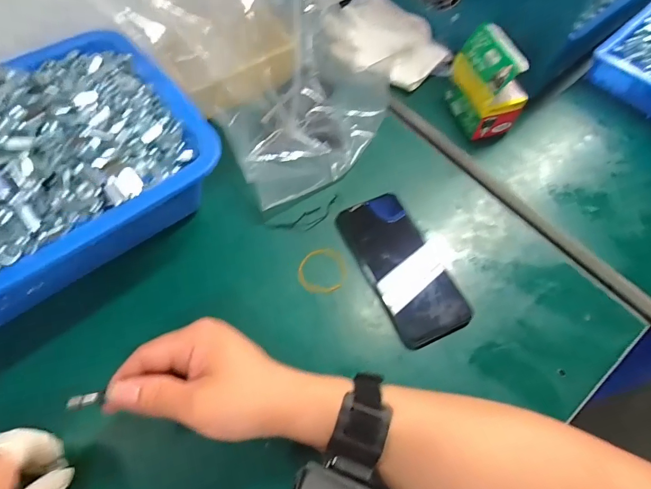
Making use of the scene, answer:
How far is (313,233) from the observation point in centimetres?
43.0

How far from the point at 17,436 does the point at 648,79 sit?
744 millimetres

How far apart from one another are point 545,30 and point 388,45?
19.3 cm

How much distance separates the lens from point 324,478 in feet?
0.904

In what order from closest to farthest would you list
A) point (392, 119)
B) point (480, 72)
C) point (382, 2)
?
point (480, 72) < point (392, 119) < point (382, 2)

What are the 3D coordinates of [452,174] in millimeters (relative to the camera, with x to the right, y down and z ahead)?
(145, -79, 467)

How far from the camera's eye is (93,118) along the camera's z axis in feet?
1.138

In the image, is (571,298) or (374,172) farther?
(374,172)

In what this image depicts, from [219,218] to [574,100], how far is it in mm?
486

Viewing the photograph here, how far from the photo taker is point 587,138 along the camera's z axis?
1.678 ft

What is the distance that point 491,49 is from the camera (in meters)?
0.435

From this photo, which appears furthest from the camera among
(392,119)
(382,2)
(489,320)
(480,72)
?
(382,2)

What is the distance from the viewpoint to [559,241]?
0.443 metres

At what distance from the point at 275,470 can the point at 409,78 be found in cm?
45.9

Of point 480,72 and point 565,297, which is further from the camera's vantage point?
point 480,72

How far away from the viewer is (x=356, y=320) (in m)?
0.392

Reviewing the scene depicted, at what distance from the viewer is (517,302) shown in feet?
1.297

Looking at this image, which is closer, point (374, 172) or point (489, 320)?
point (489, 320)

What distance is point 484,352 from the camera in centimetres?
37.3

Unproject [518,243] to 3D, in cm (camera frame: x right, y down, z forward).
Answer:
(20.4, -0.2, 43.5)

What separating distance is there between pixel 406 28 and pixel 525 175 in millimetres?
265

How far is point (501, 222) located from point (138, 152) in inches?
14.45

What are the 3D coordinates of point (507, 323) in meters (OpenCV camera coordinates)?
(0.172, 0.074, 0.388)
